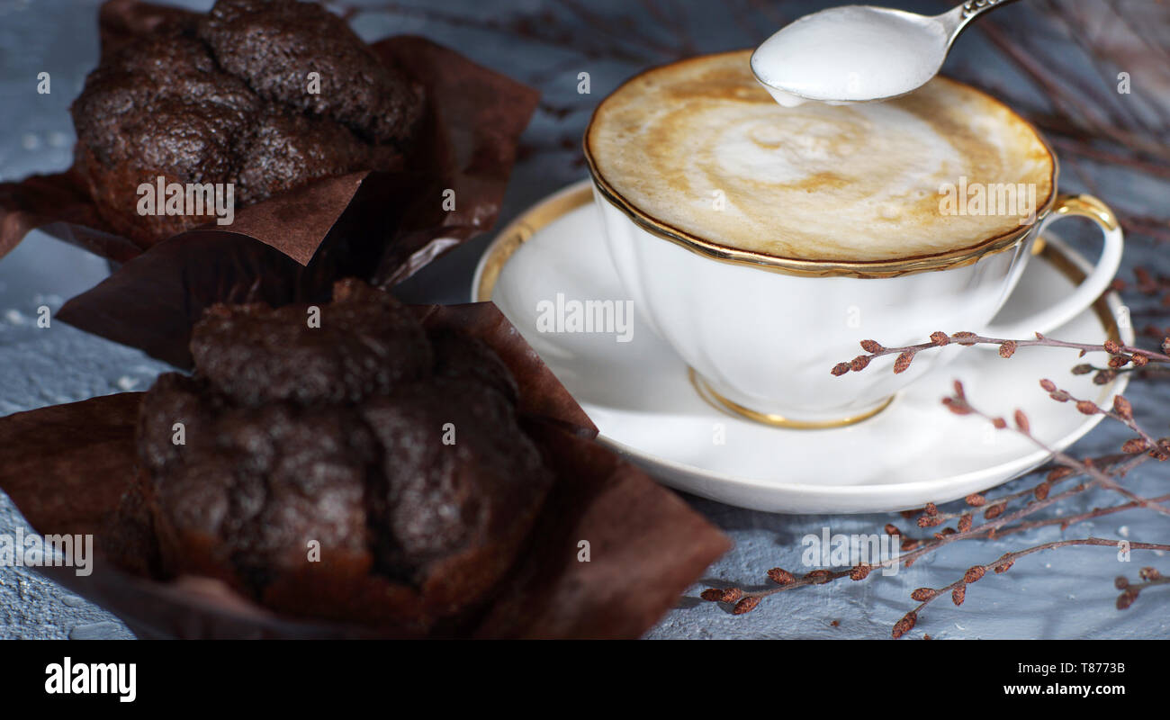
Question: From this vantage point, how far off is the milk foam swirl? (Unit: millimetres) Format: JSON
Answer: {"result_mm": 323}

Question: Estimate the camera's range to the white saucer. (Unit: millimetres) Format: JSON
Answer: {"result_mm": 327}

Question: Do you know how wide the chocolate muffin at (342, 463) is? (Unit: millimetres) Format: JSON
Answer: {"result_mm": 71}

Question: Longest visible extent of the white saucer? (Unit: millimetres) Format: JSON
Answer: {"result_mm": 140}

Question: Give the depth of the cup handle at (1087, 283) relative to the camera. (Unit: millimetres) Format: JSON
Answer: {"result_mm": 331}

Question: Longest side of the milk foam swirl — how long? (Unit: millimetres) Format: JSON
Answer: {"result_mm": 97}

